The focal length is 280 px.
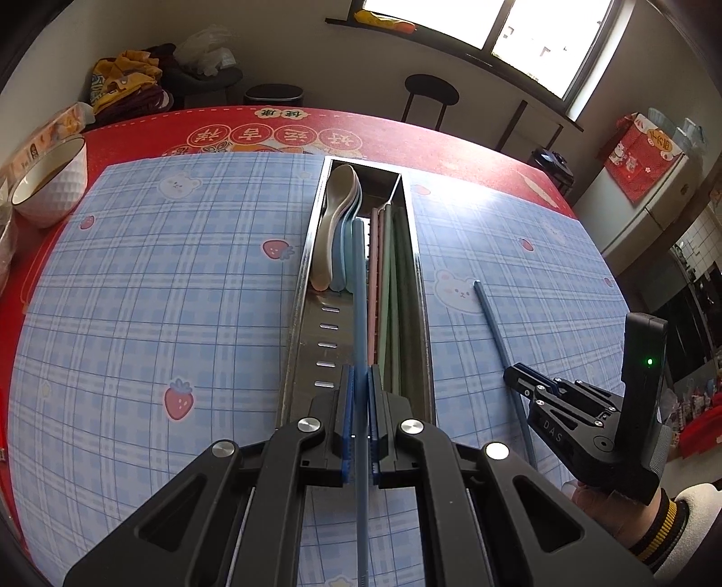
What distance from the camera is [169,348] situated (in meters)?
0.178

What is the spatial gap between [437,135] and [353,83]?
732 millimetres

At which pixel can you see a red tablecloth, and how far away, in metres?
(429,140), 0.479 metres

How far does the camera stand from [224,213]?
260 millimetres

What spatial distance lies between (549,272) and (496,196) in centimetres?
16.5

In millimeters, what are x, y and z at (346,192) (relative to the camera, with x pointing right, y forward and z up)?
(-12, 261, 107)

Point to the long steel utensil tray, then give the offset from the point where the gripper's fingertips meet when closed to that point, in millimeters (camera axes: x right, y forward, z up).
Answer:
[301,280], offset (-39, 60, 48)

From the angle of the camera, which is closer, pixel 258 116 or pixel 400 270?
pixel 400 270

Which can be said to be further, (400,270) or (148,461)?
(400,270)

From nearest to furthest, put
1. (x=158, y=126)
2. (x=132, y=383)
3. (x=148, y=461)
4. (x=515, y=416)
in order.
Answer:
1. (x=148, y=461)
2. (x=132, y=383)
3. (x=515, y=416)
4. (x=158, y=126)

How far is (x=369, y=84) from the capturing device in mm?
934

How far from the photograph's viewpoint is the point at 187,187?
0.885 feet

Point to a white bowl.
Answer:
(52, 185)

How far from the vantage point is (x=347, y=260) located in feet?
0.781

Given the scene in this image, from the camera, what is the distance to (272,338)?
0.206 meters

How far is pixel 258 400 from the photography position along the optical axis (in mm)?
178

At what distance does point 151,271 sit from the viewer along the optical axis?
0.206m

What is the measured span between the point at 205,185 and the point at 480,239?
1.158ft

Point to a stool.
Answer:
[431,86]

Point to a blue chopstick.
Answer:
[359, 289]

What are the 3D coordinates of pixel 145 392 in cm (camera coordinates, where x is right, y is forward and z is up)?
(-16.0, 15.5, -6.9)

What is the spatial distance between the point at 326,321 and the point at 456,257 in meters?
0.173
